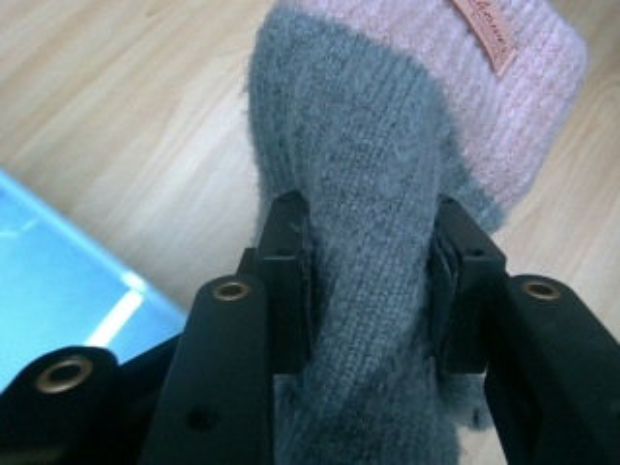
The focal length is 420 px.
Prompt: The spot at (297,318) and the spot at (61,130): which is further from the camera?
Response: spot at (61,130)

Prompt: How much farther than the spot at (301,262) is the spot at (514,154) from the camera in mm? Number only.
Response: 22

Prompt: What is the depth value of the spot at (324,278) in mm? Number only.
Response: 84

Prompt: Let me check the distance from the spot at (301,262) to the spot at (324,278). I need it in mm. Number only.
Response: 8

Prompt: What's the spatial distance between the spot at (61,130) and the spot at (560,51) in mm? Number only.
Response: 288

